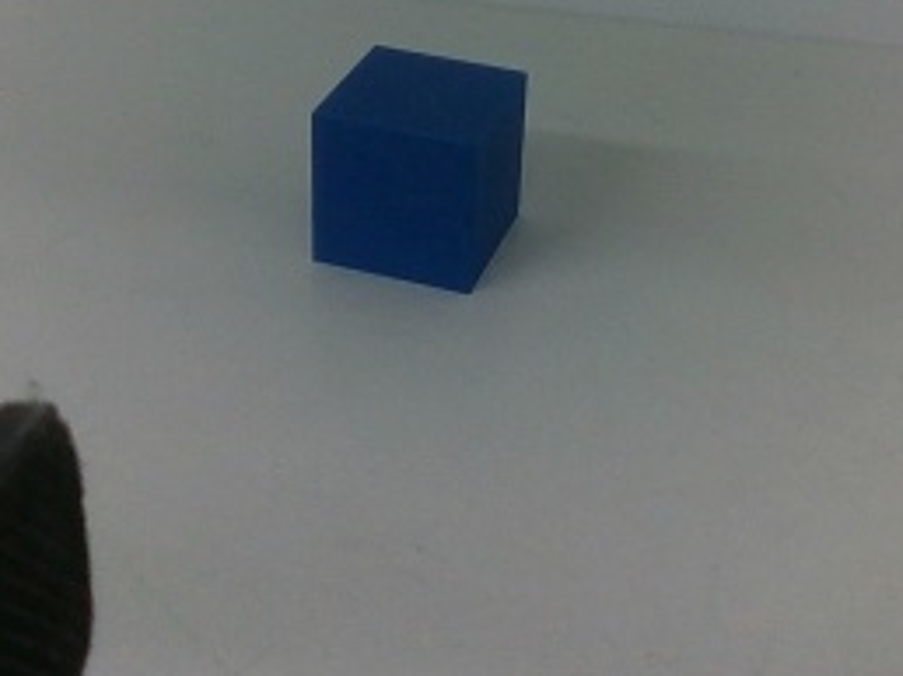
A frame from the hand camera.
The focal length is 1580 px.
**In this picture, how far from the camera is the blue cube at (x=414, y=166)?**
Depth: 44.7 centimeters.

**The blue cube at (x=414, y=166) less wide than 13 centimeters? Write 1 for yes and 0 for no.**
1

